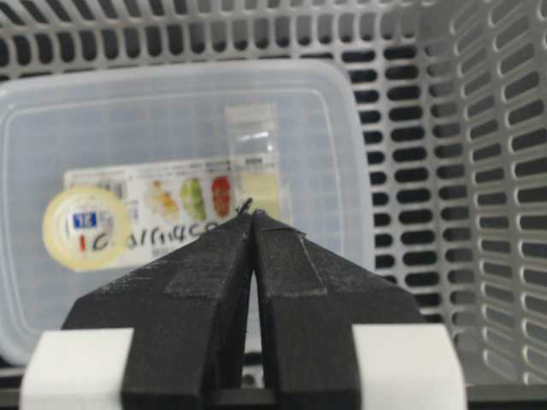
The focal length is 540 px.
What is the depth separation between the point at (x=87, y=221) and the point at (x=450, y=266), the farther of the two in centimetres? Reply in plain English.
My estimate is 8.6 cm.
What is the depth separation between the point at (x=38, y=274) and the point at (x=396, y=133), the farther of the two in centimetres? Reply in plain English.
My estimate is 10.1 cm.
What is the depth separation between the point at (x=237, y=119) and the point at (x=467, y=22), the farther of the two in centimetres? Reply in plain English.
My estimate is 4.8 cm.
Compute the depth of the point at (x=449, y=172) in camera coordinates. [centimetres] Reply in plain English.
Somewhere near 37.9 cm.
